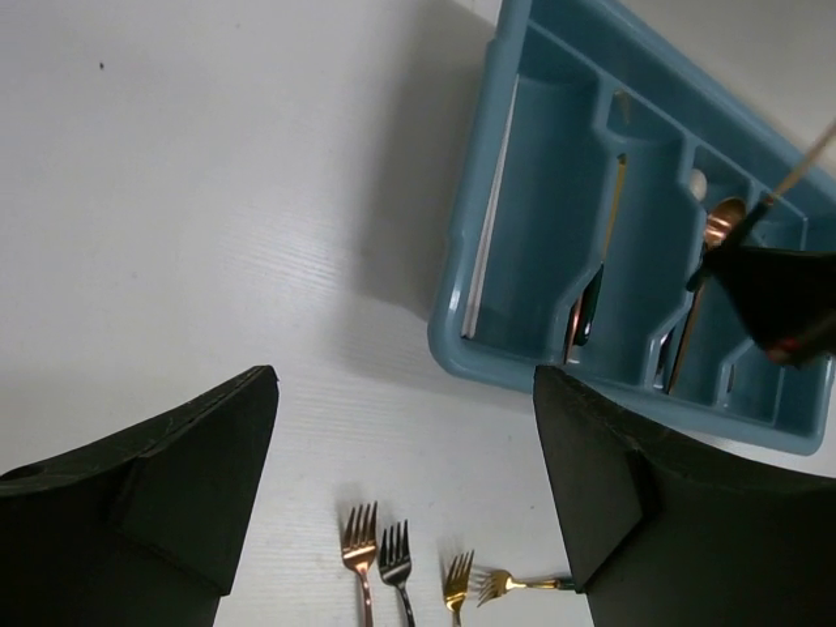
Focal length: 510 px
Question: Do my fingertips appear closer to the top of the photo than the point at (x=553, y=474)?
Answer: Yes.

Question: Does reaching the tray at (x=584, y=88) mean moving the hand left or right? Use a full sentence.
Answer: The tray at (x=584, y=88) lies to the gripper's right.

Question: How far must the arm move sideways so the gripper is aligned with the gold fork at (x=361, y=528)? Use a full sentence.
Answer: The side offset from the fingertips to the gold fork at (x=361, y=528) works out to 0.040 metres to the left.

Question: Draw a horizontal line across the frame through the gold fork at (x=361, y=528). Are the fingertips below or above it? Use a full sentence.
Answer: In the frame, the fingertips are above the gold fork at (x=361, y=528).

